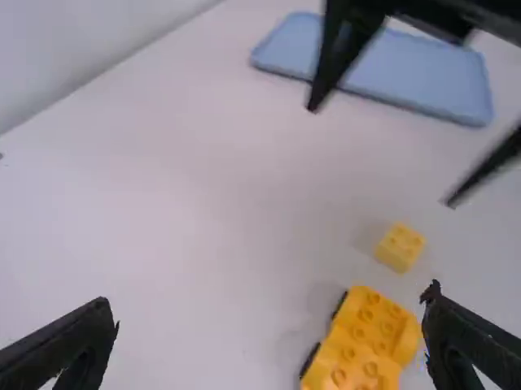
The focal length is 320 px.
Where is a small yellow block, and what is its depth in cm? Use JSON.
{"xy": [402, 245], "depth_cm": 27.6}
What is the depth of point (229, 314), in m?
0.247
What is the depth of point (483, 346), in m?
0.069
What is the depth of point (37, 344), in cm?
6.5
